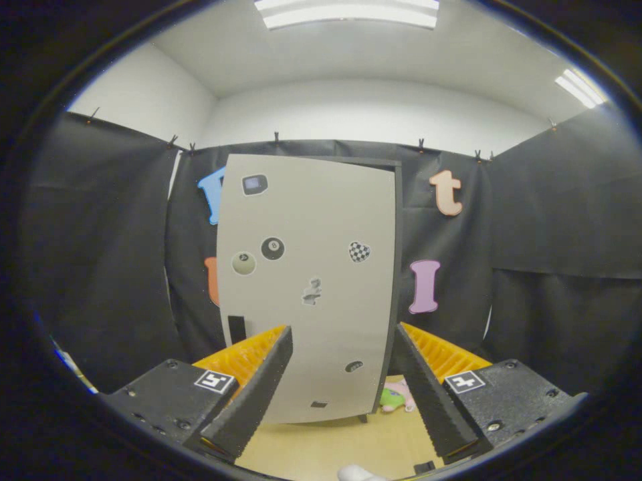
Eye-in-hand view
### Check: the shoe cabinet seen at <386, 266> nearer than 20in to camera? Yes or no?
yes

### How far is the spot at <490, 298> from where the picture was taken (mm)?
~869mm

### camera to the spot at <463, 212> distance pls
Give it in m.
~0.925m

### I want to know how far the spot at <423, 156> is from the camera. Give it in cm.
~97.7cm

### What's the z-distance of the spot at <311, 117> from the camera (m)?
~1.069m

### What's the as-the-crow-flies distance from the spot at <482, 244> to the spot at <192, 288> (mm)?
~1563mm

